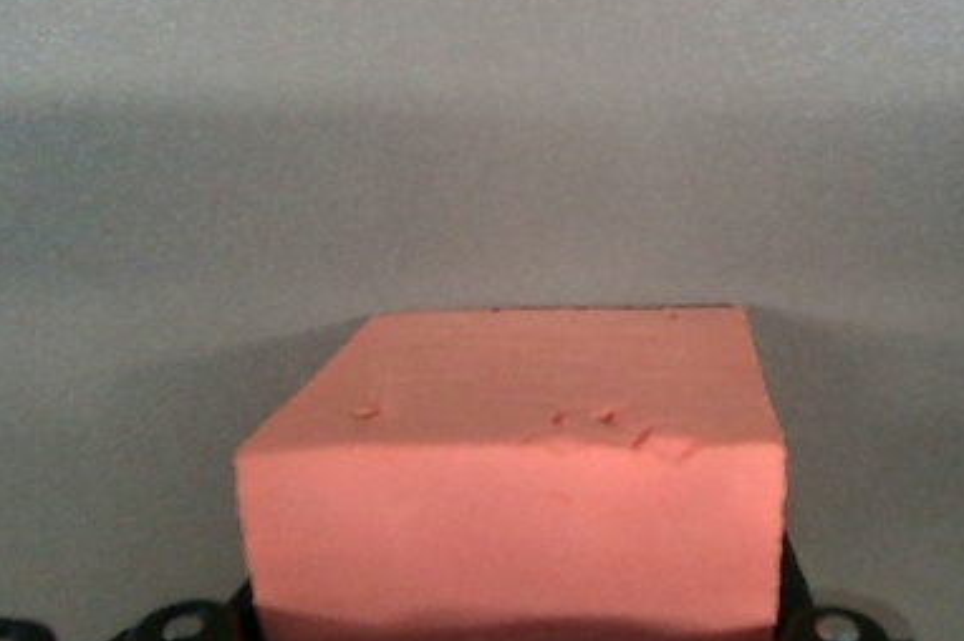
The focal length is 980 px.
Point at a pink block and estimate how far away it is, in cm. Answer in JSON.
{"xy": [513, 511], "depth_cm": 10.9}
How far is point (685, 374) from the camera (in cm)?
13.0
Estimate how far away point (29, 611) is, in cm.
16.7
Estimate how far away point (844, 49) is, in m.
0.157
